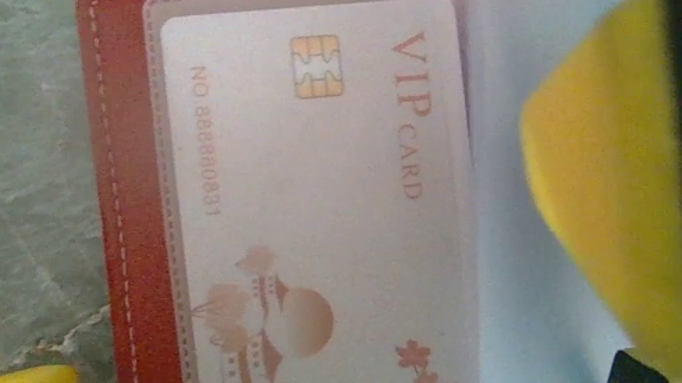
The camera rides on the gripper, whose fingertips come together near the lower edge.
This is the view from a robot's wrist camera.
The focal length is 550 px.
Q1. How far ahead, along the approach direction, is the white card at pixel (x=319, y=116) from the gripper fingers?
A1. about 0.025 m

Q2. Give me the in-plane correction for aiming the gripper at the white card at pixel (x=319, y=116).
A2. 0.005 m left / 0.038 m up

